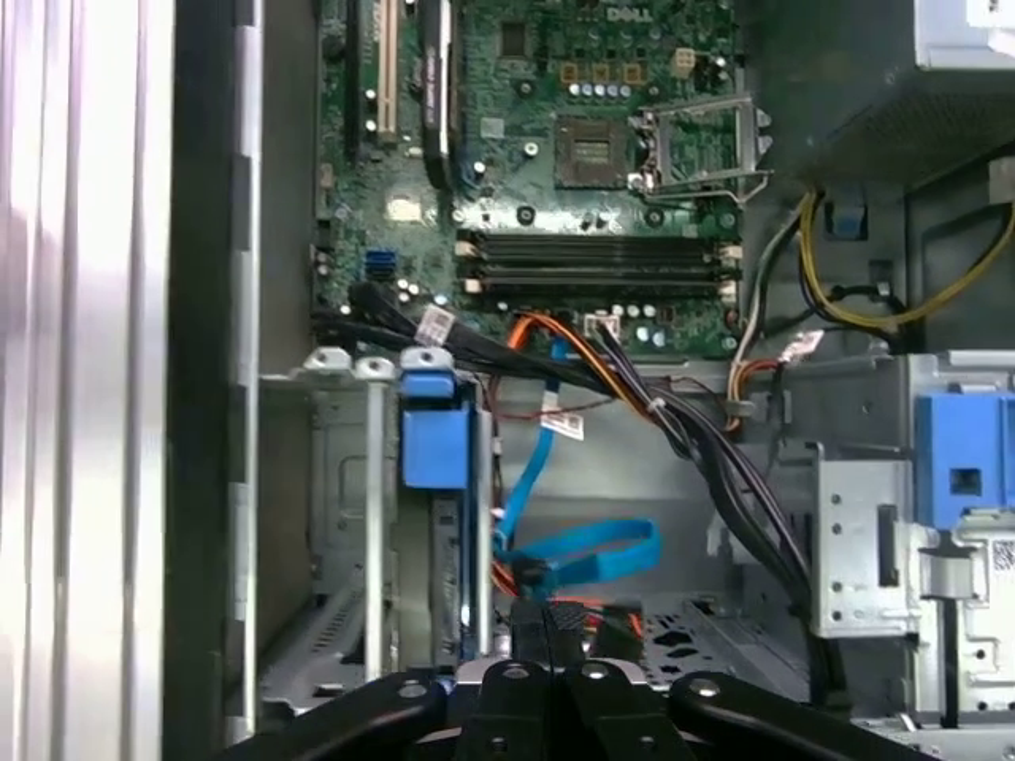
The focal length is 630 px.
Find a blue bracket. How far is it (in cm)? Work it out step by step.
Pixel: (963, 428)
Endpoints: (965, 395), (965, 511)
Size in pixels = 511 − 395 = 116 px
Actual size ≈ 3.9 cm
Distance = focal length × actual size / size in pixels = 630 × 3.9 / 116 = 21.2 cm
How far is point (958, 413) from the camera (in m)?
0.210
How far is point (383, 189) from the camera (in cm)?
36.0
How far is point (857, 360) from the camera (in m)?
0.241
